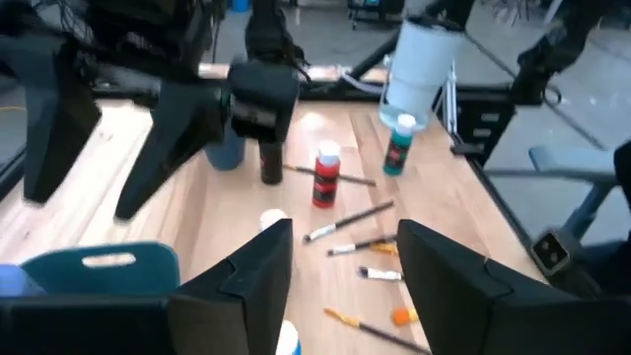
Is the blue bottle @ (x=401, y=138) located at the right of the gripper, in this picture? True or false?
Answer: true
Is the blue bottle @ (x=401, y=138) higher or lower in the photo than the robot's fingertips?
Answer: In the photo, the blue bottle @ (x=401, y=138) appears higher than the robot's fingertips.
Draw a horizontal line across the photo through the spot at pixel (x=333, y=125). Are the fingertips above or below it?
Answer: In the photo, the fingertips are below the spot at pixel (x=333, y=125).
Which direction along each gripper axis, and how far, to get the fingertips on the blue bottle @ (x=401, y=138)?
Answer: It's 116 mm right, 51 mm down and 385 mm forward in the gripper's frame.
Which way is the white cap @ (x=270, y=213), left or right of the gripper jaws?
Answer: Left, that's it.
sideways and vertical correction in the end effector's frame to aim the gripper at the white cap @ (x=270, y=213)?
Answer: To line the gripper up with the white cap @ (x=270, y=213) in its own frame, it should move 59 mm left and 87 mm down.
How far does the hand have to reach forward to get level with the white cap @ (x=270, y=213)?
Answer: Still 197 mm.
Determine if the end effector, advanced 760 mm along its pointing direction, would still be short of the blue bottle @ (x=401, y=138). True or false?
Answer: false
